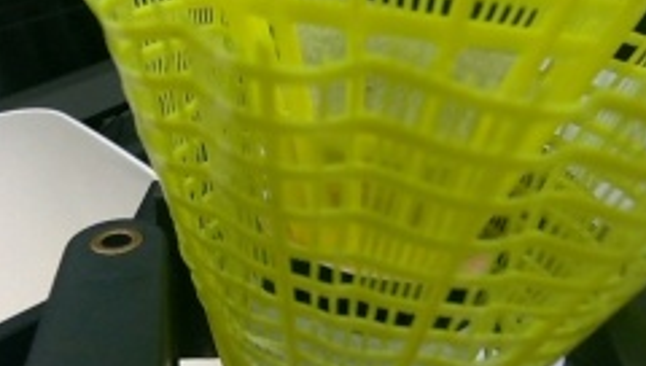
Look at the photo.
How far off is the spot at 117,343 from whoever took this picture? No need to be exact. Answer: It's about 6 cm away.
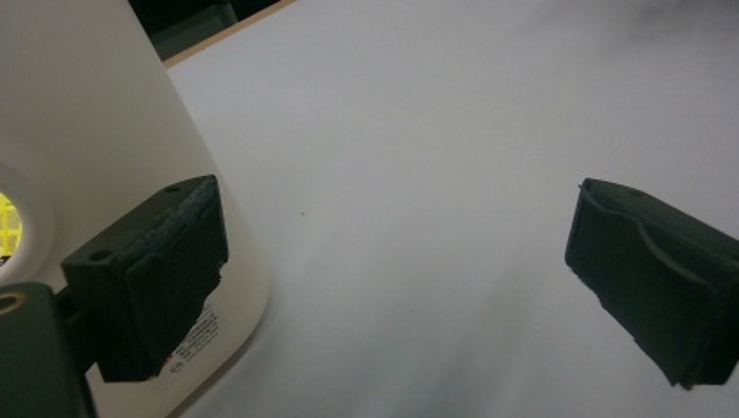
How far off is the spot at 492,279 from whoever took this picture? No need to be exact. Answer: It's about 15 cm away.
